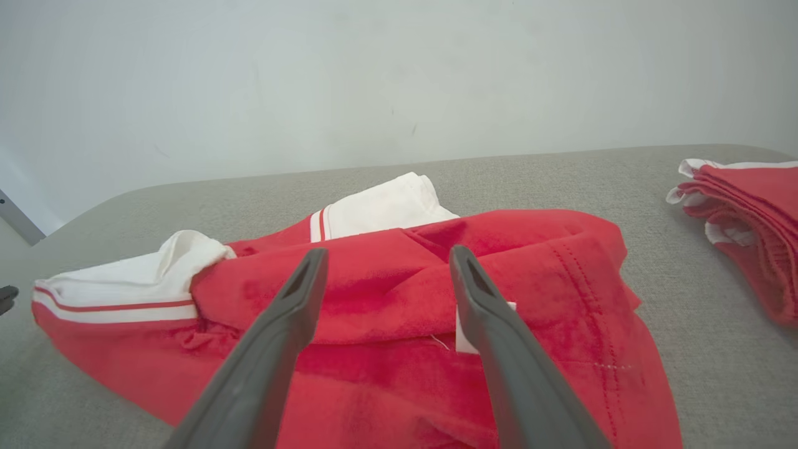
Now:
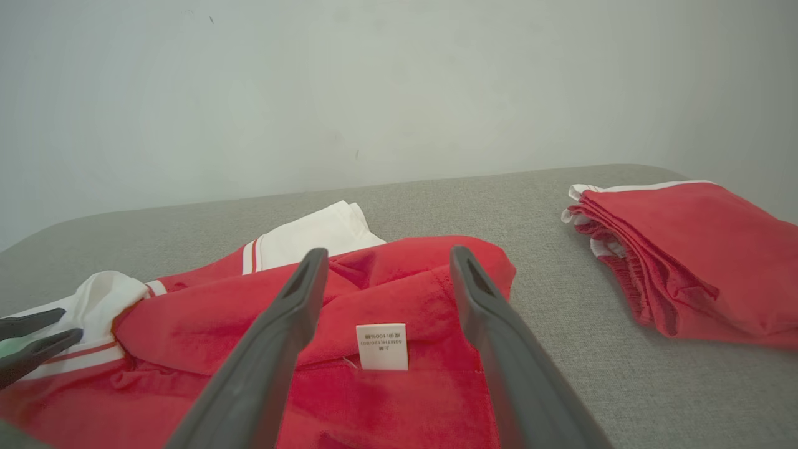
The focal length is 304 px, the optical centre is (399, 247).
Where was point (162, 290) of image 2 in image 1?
[232, 255]
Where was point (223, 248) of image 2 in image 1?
[286, 218]
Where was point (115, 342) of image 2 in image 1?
[190, 300]
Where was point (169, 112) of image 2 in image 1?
[231, 85]
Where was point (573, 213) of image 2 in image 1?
[686, 192]
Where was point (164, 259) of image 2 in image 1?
[229, 227]
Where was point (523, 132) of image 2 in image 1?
[602, 108]
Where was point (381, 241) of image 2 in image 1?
[455, 215]
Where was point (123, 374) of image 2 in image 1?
[194, 335]
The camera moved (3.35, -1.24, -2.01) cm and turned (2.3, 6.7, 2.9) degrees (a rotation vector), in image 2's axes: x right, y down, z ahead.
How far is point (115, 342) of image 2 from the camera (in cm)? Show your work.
In image 1: (190, 300)
Lens distortion: too large to triangulate
Depth ≈ 20.6 cm
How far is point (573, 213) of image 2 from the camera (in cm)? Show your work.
In image 1: (686, 192)
Lens distortion: too large to triangulate
Depth ≈ 26.7 cm
